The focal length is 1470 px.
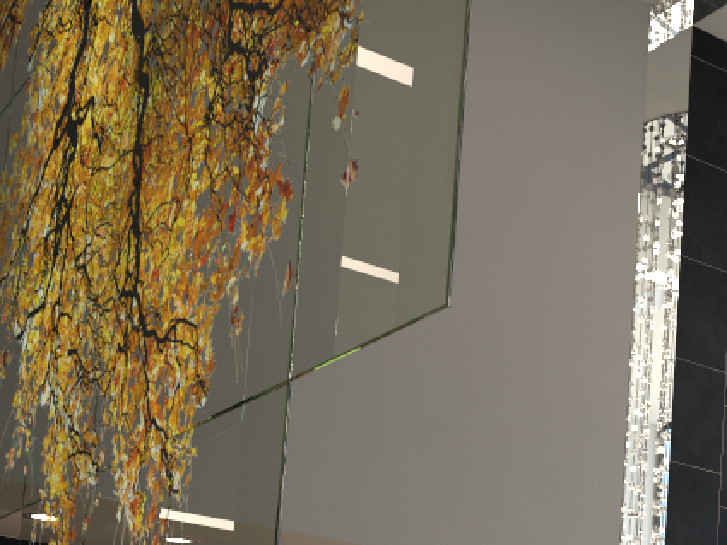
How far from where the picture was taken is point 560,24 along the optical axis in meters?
8.01

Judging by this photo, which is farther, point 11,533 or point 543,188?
point 543,188

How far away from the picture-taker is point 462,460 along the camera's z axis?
7.02 m

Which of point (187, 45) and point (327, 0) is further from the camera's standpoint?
point (187, 45)

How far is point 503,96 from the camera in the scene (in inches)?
303

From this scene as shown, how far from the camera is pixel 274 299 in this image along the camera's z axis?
2.41 metres

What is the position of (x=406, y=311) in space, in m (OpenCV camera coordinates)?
(0.06, 0.05, 2.01)

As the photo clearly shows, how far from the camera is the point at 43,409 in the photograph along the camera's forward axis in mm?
3422

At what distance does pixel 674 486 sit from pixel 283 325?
5.63m

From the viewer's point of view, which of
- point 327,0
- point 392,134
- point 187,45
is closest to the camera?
point 392,134

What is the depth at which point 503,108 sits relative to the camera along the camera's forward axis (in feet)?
25.2

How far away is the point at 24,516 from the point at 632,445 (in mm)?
4676

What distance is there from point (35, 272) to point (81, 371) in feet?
1.75

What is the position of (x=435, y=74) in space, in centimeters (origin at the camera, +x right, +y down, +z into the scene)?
(10, -25, 210)

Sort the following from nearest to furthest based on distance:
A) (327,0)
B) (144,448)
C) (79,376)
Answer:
(327,0) → (144,448) → (79,376)

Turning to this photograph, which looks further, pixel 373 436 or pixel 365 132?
pixel 373 436

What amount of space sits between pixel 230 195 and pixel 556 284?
198 inches

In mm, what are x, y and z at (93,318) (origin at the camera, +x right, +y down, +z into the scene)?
(-554, 104, 3224)

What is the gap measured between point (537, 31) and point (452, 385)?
1925 mm

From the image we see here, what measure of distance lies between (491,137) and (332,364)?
59.7 inches

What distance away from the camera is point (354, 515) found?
6654 millimetres

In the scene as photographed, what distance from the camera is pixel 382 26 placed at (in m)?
2.28

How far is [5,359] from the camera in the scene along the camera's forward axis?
3786mm
